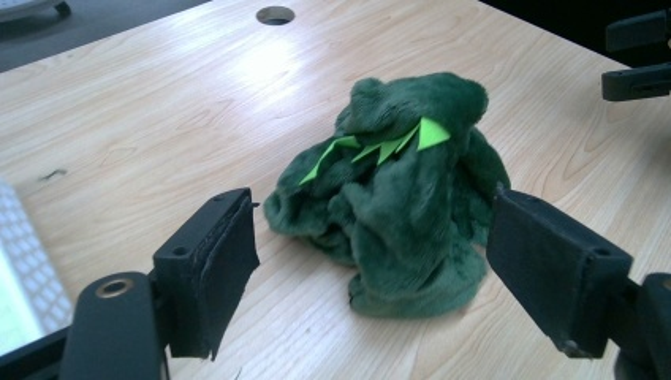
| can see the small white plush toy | Nope. |
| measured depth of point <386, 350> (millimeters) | 211 |
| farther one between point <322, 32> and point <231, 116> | point <322, 32> |
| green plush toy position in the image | <394, 214> |
